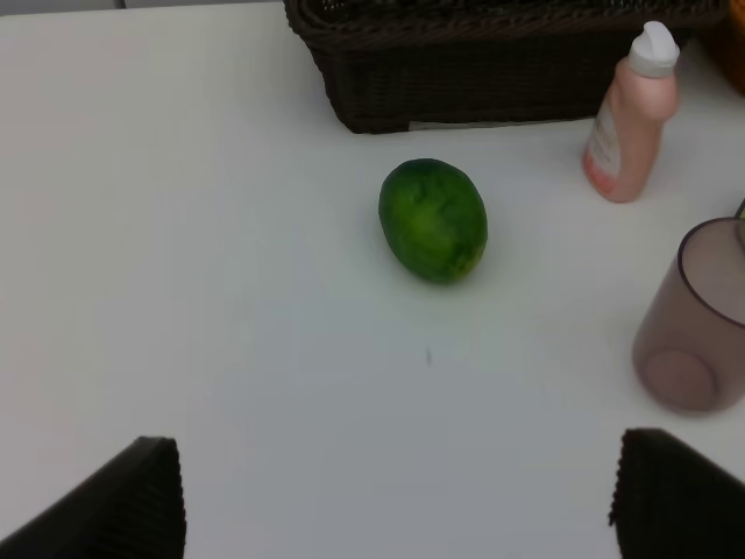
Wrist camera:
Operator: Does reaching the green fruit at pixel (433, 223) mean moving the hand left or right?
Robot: right
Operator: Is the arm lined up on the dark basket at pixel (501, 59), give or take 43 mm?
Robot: no
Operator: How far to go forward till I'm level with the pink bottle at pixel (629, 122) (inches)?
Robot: approximately 13.5 in
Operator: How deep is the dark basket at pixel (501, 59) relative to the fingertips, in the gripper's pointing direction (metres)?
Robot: approximately 0.397 m
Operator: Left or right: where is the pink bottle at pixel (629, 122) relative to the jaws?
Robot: right
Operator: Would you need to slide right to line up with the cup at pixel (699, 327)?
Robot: yes
